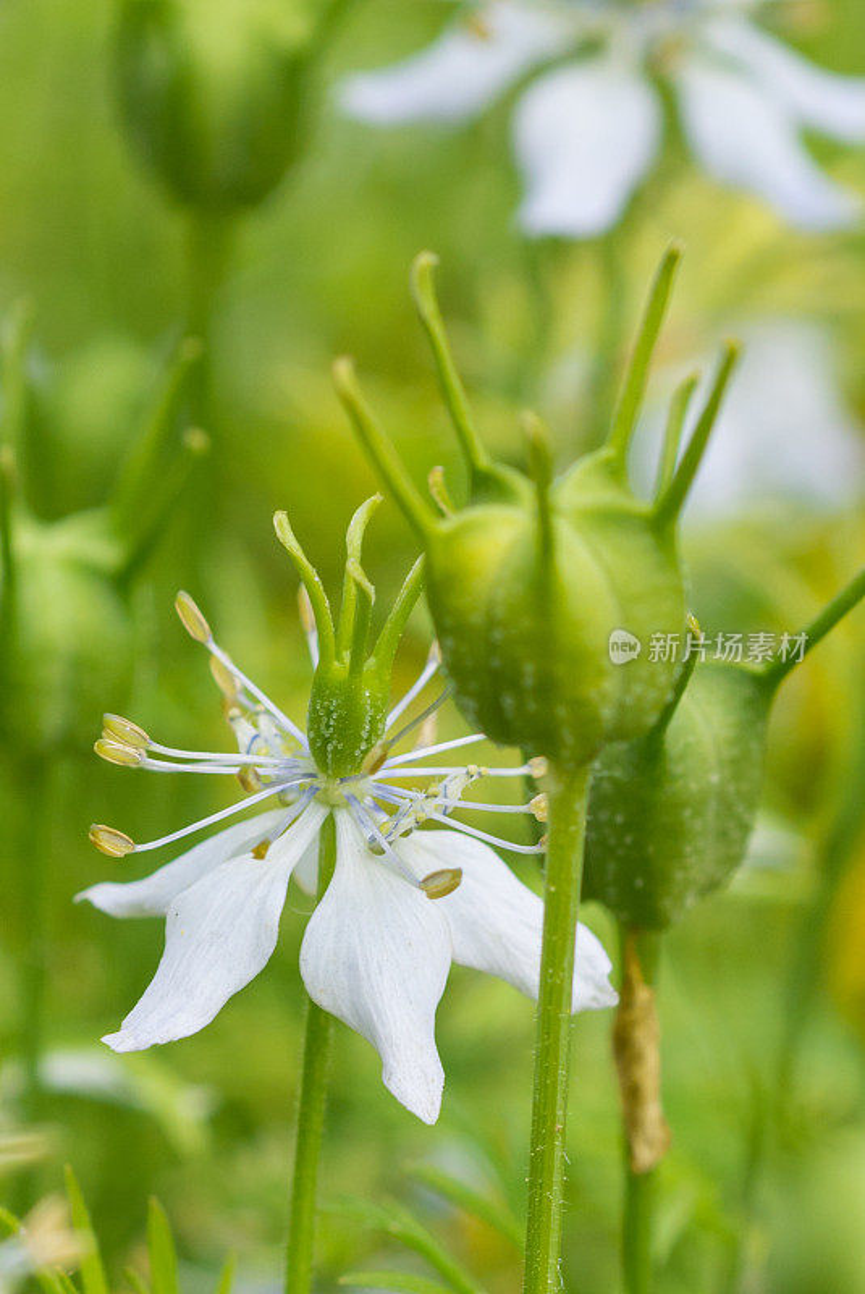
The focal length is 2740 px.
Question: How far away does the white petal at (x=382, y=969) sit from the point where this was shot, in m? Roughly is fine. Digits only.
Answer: 0.14

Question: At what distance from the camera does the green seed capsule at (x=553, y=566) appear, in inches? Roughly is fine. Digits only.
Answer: 5

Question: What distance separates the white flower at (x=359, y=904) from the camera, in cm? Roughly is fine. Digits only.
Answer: 14

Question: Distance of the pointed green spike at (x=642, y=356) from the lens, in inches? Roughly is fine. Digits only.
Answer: 5

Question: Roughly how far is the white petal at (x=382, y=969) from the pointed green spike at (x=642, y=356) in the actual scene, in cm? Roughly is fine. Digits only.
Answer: 3

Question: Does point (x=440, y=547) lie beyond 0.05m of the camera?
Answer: Yes.

